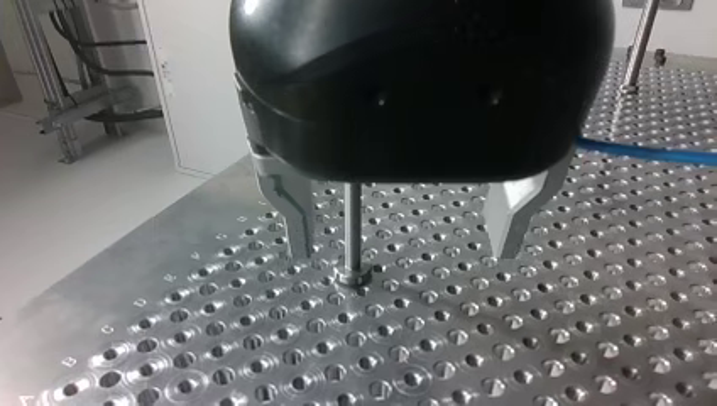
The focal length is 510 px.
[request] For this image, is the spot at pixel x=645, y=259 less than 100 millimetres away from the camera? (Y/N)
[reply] N
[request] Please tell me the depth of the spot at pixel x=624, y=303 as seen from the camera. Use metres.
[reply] 0.245 metres
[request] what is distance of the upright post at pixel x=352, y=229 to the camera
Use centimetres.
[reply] 24.3 centimetres
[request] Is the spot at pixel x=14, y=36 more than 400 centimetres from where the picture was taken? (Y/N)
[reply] N
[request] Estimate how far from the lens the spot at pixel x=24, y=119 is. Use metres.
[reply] 2.118 metres
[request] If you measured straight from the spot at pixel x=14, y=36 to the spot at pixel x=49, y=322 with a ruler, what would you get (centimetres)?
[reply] 234.0 centimetres
